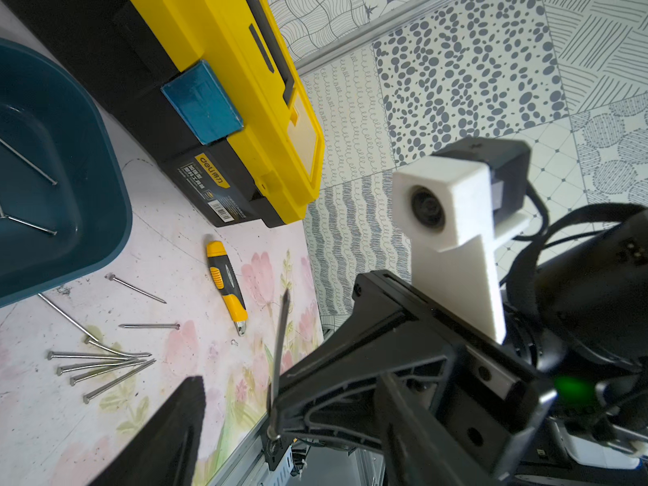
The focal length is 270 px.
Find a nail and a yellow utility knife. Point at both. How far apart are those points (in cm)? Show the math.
Nail: at (94, 393), depth: about 26.0 cm
Yellow utility knife: at (220, 269), depth: about 41.2 cm
Offset across the image: about 12.5 cm
Depth offset = 41.2 - 26.0 = 15.2 cm
Distance = sqrt(offset across the image^2 + depth offset^2) = sqrt(12.5^2 + 15.2^2) = 19.7 cm
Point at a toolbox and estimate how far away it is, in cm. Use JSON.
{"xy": [188, 69], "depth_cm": 24.5}
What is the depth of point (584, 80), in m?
0.543
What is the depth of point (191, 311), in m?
0.377
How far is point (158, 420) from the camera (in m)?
0.073
